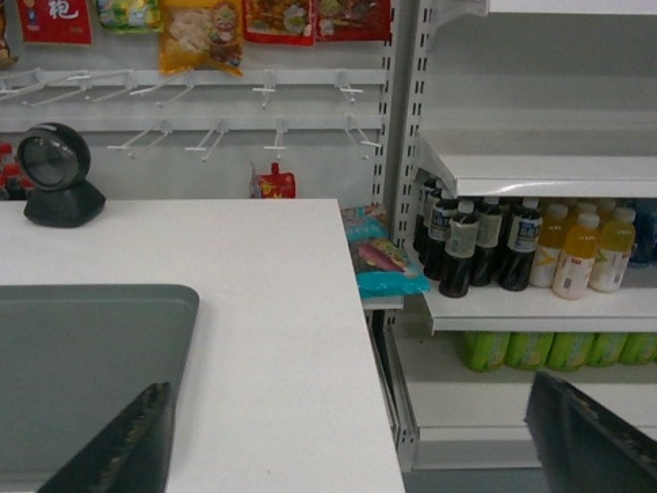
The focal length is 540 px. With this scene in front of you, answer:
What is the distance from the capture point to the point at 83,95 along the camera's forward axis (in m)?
1.156

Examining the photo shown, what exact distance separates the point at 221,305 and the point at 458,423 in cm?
79.4

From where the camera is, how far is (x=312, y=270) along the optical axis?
65.3 cm

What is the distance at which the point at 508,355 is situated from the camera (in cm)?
132.6

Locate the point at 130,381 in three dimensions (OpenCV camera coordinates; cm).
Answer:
(-17.3, 11.7, 45.8)

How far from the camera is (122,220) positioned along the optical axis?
0.752m

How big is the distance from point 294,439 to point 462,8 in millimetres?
809

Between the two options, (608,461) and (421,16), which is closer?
(608,461)

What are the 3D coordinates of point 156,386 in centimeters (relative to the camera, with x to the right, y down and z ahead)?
(-3.0, 2.5, 9.3)

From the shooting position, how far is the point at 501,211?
3.724ft

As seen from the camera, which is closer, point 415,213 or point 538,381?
point 538,381

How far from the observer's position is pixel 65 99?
45.44 inches

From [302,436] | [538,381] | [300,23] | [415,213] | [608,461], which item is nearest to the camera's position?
[608,461]

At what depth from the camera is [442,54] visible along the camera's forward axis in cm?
119.1

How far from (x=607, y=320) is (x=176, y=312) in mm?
929

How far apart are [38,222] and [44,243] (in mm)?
58

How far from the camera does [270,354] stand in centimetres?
50.8

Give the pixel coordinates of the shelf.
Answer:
(558, 164)

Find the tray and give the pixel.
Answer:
(4, 381)
